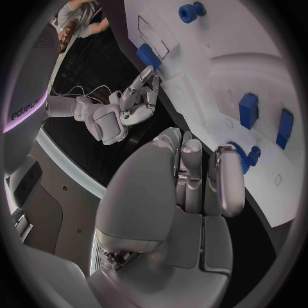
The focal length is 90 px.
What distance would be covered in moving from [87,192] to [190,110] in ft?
5.049

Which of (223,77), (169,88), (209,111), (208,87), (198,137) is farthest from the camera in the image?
(198,137)

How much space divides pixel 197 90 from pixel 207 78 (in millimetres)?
44

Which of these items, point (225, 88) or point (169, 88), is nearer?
point (225, 88)

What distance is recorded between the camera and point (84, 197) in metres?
1.012

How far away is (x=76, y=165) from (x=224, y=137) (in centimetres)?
174.6

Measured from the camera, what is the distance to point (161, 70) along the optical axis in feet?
0.655

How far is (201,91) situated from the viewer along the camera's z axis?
0.132 metres

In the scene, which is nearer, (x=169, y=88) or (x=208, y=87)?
(x=208, y=87)

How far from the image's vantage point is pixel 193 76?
11.9cm

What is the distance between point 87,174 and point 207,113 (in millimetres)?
1643

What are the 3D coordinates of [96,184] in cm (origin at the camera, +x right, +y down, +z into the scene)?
(-97.5, 37.9, 122.5)

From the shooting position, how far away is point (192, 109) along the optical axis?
0.185 m

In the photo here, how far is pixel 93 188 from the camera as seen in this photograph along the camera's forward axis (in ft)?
3.809

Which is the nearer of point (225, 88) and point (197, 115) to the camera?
point (225, 88)

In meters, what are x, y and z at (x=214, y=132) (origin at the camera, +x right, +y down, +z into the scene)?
(0.143, -0.043, 0.183)

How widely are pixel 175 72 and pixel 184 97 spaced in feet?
0.163

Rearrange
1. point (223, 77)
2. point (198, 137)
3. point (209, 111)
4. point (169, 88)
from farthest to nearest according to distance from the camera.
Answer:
point (198, 137) > point (169, 88) > point (209, 111) > point (223, 77)

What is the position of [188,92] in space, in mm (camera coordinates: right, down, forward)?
(67, -102, 154)

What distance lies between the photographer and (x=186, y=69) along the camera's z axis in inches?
4.79

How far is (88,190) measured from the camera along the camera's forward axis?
3.574 feet

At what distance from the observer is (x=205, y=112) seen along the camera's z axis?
0.545 ft

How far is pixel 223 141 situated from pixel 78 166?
5.689 feet
